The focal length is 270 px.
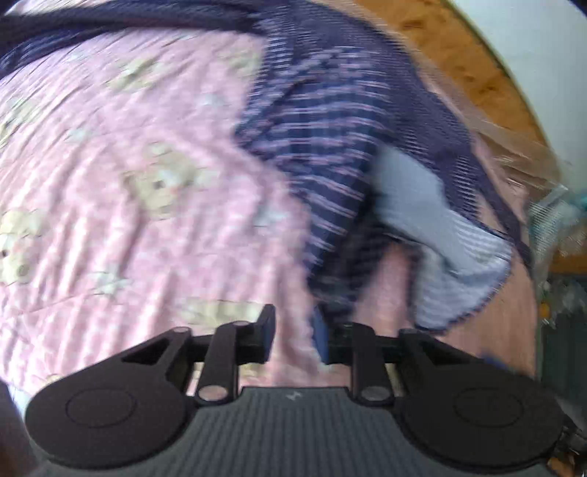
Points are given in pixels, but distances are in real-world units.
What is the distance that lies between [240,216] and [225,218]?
0.038 feet

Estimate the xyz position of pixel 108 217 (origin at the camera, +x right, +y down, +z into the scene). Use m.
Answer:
(-0.116, -0.023, 0.138)

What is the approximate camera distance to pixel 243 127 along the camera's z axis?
209 mm

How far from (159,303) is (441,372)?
0.14 m

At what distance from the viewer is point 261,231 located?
0.19 meters

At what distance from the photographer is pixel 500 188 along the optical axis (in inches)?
23.60

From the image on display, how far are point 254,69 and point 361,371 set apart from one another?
0.961 ft

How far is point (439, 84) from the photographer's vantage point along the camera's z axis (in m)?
0.52

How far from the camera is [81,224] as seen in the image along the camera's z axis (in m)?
0.13

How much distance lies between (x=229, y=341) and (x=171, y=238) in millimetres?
100

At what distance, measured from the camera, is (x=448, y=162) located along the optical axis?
1.374ft

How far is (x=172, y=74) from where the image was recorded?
7.39 inches

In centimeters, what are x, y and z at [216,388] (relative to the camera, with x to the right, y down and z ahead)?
(-2.0, 3.4, 6.1)

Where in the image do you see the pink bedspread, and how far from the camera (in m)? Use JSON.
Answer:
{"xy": [110, 184], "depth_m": 0.142}

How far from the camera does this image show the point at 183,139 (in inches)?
7.04

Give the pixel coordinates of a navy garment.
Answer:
(330, 147)

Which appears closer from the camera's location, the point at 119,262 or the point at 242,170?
the point at 119,262

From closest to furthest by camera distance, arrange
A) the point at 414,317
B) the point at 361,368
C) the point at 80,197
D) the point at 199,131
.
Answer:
the point at 361,368 → the point at 80,197 → the point at 199,131 → the point at 414,317

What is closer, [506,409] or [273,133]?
[506,409]
